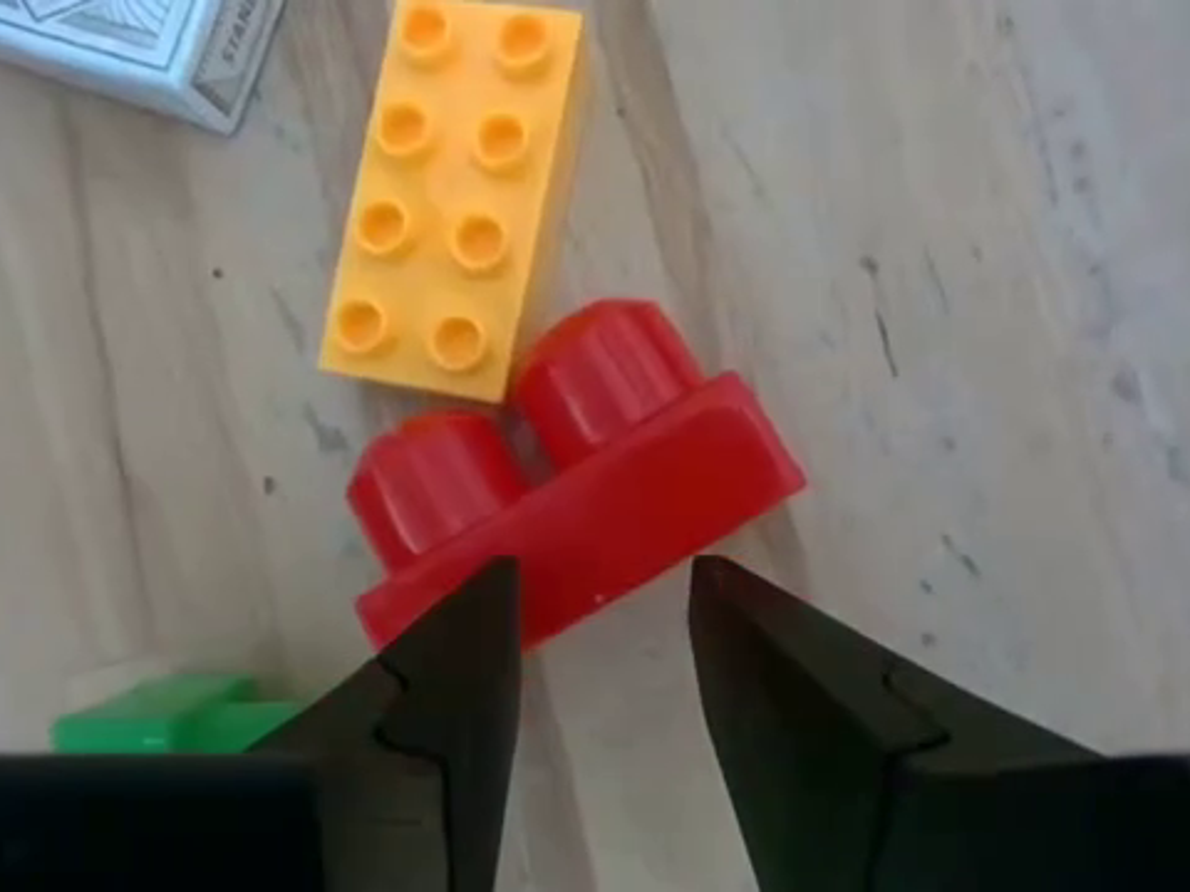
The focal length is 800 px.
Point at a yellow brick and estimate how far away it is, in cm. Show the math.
Position in the image: (459, 184)
Edges: (359, 171), (555, 214)
Span in the image = √((555 - 359)² + (214 - 171)²) = 201 px
Actual span ≈ 3.0 cm
Distance = focal length · actual span / span in the image = 800 · 3.0 / 201 = 11.9 cm
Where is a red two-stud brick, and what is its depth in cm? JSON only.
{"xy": [571, 506], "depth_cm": 11.1}
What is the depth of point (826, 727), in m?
0.07
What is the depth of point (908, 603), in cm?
12.5
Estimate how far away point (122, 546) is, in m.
0.14
